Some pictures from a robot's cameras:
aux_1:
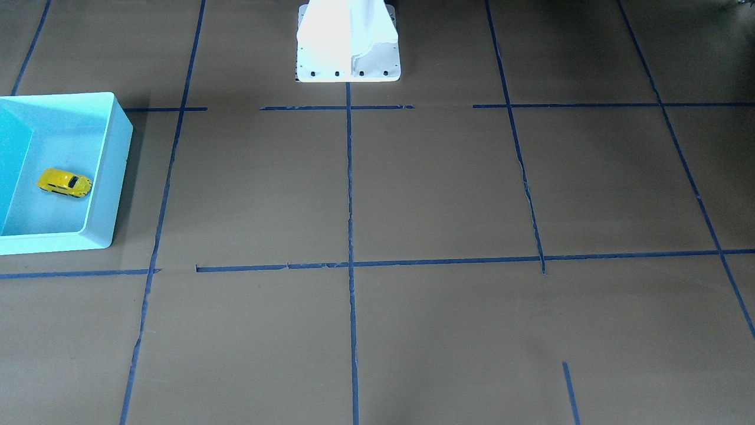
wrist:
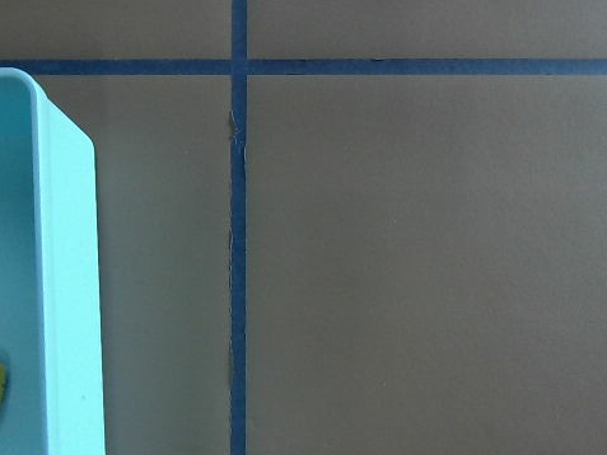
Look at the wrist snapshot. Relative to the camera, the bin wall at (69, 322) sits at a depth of 30.8 centimetres.
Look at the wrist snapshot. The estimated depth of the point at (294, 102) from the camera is 38.2 centimetres.
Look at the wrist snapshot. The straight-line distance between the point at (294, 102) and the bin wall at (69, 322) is 19.0 centimetres.
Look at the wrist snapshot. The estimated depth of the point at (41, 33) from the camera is 38.3 centimetres.
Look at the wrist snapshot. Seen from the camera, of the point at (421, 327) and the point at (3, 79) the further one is the point at (421, 327).
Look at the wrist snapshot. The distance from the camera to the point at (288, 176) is 38.0 centimetres.
